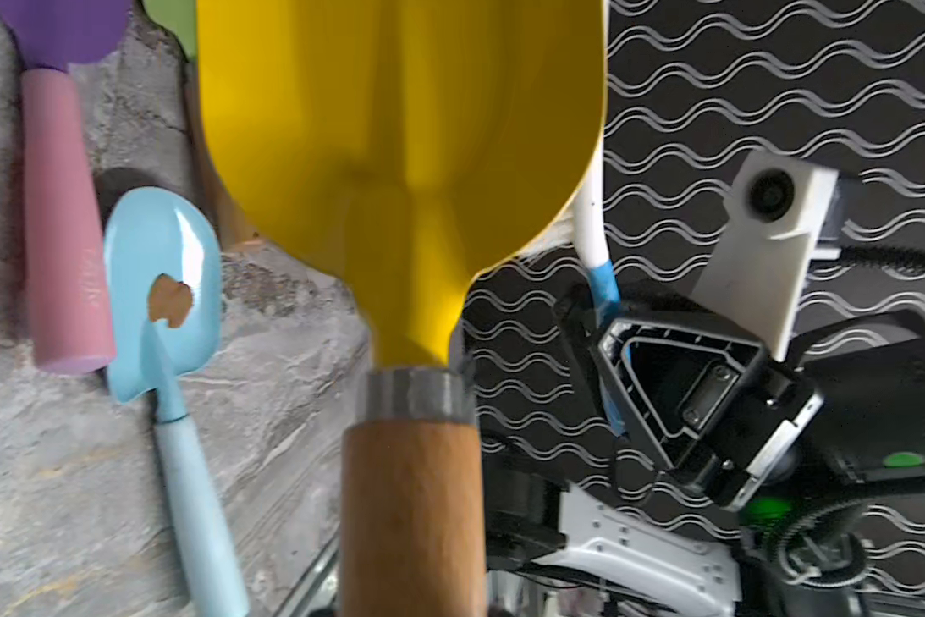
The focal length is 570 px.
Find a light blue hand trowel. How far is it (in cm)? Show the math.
Position in the image: (161, 250)
Edges: (152, 187), (183, 569)
Span in the image = sqrt((183 - 152)^2 + (569 - 187)^2) = 383 px
Physical span ≈ 17.1 cm
Depth = focal length * physical span / span in the image = 570 * 17.1 / 383 = 25.4 cm
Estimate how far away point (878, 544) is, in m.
0.69
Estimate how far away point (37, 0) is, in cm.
21.3
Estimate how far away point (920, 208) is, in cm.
59.4
